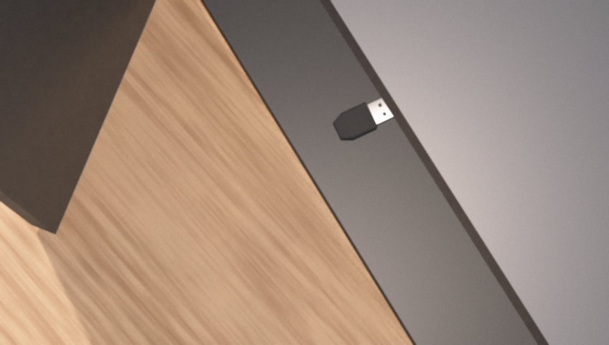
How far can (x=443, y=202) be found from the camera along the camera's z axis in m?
0.719

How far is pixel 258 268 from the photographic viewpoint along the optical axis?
72.7 cm

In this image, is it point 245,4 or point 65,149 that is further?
point 245,4

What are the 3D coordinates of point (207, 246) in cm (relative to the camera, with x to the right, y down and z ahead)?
(-5.2, 4.0, 72.9)

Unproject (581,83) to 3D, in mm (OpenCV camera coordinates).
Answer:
(84, -27, 412)

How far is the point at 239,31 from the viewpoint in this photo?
28.91 inches

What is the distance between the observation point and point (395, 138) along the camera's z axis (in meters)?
0.725

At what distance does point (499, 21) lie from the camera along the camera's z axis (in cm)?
41.5

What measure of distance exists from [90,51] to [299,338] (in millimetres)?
190

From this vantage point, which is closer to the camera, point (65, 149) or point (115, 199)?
point (65, 149)

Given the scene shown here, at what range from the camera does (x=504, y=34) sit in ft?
1.360

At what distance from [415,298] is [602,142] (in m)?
0.311

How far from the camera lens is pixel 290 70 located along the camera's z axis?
73.1 centimetres

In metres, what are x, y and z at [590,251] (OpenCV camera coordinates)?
(0.085, 0.023, 0.403)

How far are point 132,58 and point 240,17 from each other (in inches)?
2.53

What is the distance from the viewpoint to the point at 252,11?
0.736 m

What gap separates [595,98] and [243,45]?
13.65 inches

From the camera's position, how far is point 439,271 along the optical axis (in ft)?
2.336

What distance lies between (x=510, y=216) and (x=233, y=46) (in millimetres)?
352

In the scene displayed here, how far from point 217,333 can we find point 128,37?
0.162 meters
